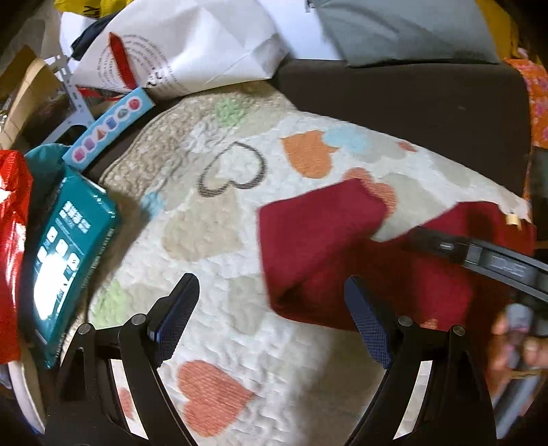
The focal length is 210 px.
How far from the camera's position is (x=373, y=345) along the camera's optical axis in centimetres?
7.1

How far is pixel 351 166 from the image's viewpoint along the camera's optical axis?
28.7 centimetres

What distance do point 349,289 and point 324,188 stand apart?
17.2 centimetres

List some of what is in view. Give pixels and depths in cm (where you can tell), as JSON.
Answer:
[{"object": "light blue strip box", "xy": [109, 126], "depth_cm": 27.3}, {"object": "dark red garment", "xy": [328, 247], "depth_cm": 20.2}, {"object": "dark sofa", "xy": [393, 96], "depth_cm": 29.0}, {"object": "white paper bag", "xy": [192, 45]}, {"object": "red shiny bag", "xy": [10, 240]}, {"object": "teal box", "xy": [69, 247]}]

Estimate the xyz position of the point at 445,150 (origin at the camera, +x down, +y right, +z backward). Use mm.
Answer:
(-148, 344, -291)

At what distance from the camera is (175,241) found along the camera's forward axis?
0.257 metres

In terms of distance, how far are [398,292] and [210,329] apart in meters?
0.197

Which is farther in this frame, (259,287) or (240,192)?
(240,192)

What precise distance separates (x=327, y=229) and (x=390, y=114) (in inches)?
11.62

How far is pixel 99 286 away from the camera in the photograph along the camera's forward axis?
0.229 meters

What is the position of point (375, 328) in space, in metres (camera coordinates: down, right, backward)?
(0.043, 0.043, -0.072)

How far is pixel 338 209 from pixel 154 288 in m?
0.239

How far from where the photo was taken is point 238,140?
346 millimetres

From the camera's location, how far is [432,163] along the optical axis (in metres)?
0.275

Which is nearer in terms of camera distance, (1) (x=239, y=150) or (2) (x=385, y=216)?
(2) (x=385, y=216)

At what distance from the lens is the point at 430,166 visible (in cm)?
27.2

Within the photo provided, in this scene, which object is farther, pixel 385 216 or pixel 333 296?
pixel 385 216

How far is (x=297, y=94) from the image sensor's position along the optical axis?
39.4 centimetres
